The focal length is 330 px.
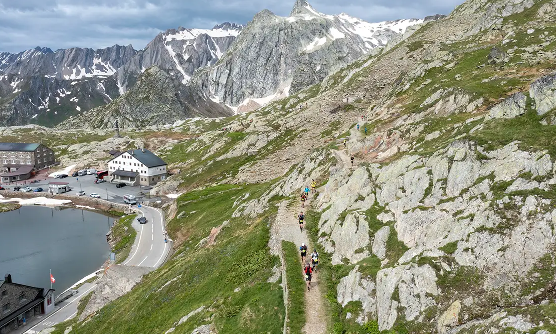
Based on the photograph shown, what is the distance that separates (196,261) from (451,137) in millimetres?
34119

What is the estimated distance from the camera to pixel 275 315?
25724 mm

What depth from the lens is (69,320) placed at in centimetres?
4999

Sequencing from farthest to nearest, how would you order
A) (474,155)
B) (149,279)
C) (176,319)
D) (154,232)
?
(154,232) → (149,279) → (176,319) → (474,155)

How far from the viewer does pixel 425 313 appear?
782 inches

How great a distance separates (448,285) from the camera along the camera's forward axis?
20242 millimetres

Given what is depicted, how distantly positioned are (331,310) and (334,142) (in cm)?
4640

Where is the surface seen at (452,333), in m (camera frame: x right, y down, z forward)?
(9.43, 8.95, 17.90)

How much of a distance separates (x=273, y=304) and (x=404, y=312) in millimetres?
10543

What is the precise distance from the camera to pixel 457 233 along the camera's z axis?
898 inches

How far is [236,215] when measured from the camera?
183ft

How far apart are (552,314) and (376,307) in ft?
31.4

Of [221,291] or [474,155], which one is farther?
[221,291]

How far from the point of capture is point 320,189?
1864 inches

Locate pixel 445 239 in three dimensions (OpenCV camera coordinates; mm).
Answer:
(11749, 5081, 23202)

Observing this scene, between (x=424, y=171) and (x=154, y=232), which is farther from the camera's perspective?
(x=154, y=232)

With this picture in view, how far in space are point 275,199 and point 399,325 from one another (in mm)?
34492

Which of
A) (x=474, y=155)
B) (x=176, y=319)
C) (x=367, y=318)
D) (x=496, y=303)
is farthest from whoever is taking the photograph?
(x=176, y=319)

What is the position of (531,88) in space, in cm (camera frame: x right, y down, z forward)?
(2385, -743, 3090)

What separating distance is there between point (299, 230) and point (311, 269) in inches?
314

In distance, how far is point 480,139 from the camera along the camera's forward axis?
2868 centimetres

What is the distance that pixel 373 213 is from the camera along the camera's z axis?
3075 cm
